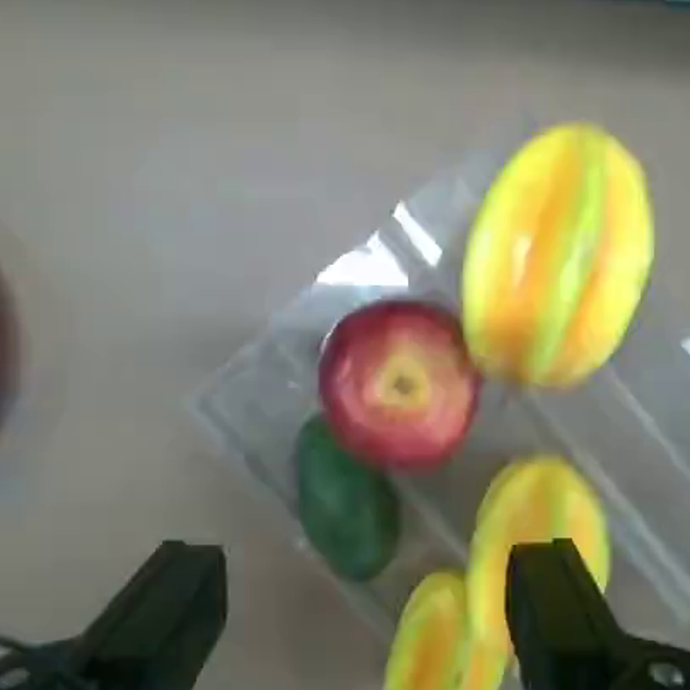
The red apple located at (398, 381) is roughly 2.8 inches across.
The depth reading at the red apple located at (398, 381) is 11.3 inches.
